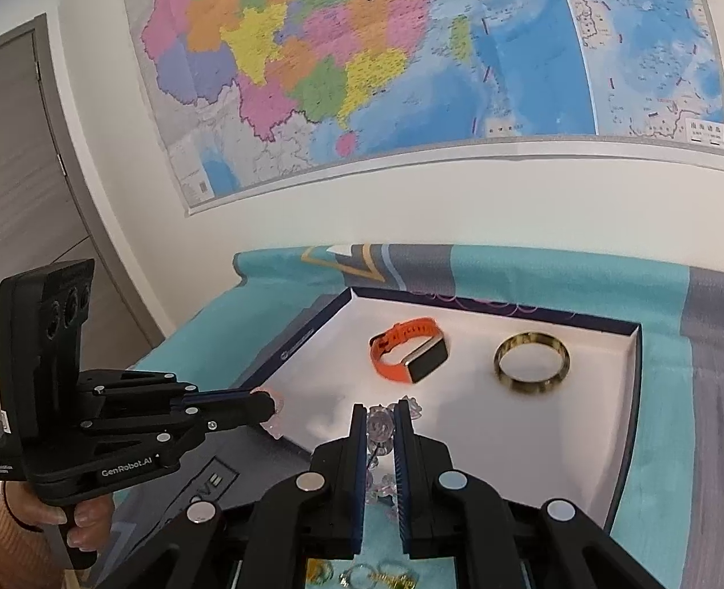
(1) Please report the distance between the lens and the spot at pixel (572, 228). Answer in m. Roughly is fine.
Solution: 0.29 metres
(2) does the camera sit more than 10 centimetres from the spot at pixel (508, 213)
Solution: yes
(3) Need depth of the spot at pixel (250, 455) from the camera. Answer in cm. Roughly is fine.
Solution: 26 centimetres
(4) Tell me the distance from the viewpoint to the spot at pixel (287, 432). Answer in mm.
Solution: 269 millimetres
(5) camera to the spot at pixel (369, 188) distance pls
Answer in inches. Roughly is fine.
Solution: 16 inches
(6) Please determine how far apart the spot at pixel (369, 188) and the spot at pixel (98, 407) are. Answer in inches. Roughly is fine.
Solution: 14 inches
